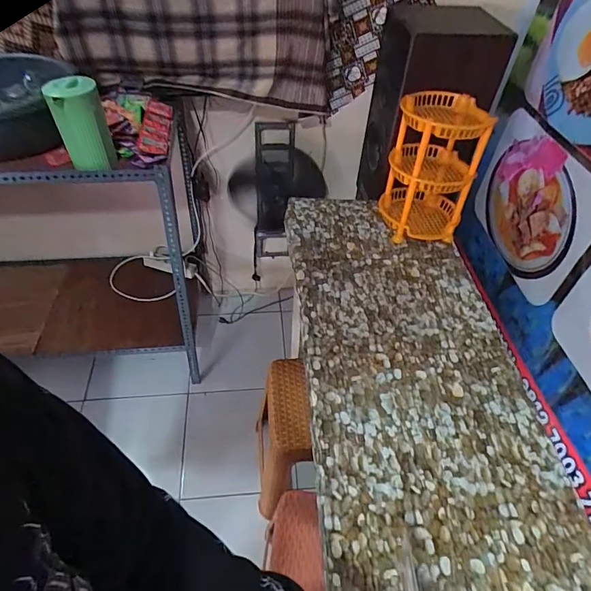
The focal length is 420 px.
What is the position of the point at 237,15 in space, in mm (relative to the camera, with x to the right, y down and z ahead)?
(-156, -761, 1152)

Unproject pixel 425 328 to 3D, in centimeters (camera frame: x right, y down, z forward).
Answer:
(30.3, 7.7, 98.7)

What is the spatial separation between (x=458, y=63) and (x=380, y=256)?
57.7 cm

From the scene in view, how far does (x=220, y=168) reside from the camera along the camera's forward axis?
63.21 inches

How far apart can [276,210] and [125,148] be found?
2.341ft

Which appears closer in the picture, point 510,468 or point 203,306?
point 510,468

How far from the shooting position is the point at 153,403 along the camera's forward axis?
65.65 inches

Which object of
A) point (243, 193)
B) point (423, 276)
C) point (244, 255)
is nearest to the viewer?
point (423, 276)

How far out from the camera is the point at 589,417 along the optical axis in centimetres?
118.3

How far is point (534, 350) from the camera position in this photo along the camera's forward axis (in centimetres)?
137.7

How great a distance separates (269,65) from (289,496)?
1.18 m

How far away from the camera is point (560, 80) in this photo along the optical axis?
1225 millimetres

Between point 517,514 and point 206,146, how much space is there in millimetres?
1369

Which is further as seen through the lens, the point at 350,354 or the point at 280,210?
the point at 280,210

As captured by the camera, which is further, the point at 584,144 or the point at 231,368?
the point at 231,368

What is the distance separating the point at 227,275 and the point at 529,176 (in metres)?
1.26

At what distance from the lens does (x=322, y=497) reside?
0.74 meters

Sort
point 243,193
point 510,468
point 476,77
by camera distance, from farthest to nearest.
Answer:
1. point 243,193
2. point 476,77
3. point 510,468

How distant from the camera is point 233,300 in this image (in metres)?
1.98

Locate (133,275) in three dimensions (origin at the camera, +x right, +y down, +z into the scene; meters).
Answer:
(-0.670, -0.083, 1.758)

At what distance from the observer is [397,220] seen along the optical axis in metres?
1.20

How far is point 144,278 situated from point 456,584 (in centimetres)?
149.4

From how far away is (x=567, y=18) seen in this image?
120.9 centimetres
